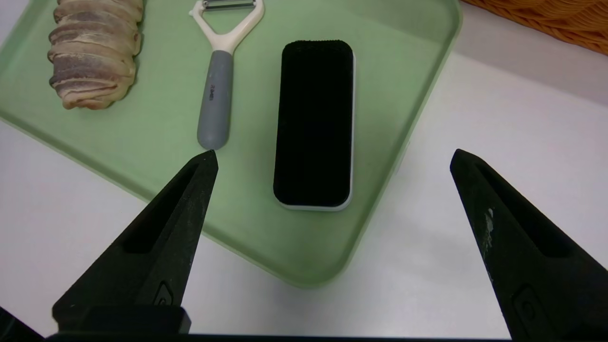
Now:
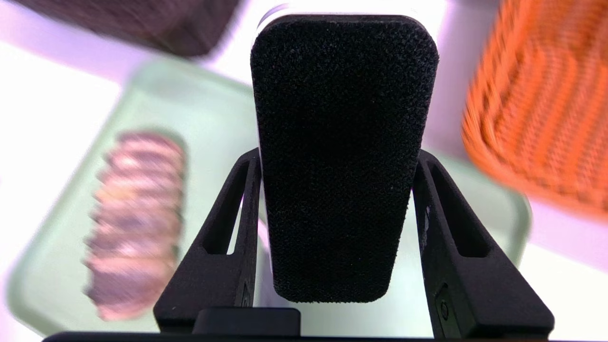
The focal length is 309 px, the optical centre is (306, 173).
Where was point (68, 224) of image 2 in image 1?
[35, 41]
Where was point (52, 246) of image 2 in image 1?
[22, 60]
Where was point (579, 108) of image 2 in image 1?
out of view
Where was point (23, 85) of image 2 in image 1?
out of view
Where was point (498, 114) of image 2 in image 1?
out of view
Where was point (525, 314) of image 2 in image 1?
on the gripper
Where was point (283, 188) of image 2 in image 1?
moved
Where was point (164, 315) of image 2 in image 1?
on the gripper
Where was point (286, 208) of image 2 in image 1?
moved
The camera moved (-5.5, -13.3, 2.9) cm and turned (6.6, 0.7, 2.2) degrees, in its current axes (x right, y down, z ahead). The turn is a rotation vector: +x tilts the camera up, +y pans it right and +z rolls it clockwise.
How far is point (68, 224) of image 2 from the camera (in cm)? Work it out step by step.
Same point in image 1: (35, 41)
Lens distortion: small
Corrected for the turn = (35, 41) rotated by (-6.6, -0.7, -2.2) degrees = (35, 90)
Parallax in y = 90 - 224 = -134 px
Pixels from centre = 90 - 173 = -83 px
Depth = (focal length * move down - pixels from centre * move ahead) / parallax = (309 * (-13.3) - (-83) * 2.9) / (-134) = (-4109.7 - (-240.7)) / (-134) = -3869 / (-134) = 28.9 cm
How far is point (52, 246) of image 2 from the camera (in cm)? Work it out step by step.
Same point in image 1: (22, 60)
Lens distortion: small
Corrected for the turn = (22, 60) rotated by (-6.6, -0.7, -2.2) degrees = (21, 109)
Parallax in y = 109 - 246 = -137 px
Pixels from centre = 109 - 173 = -64 px
Depth = (focal length * move down - pixels from centre * move ahead) / parallax = (309 * (-13.3) - (-64) * 2.9) / (-137) = (-4109.7 - (-185.6)) / (-137) = -3924.1 / (-137) = 28.6 cm
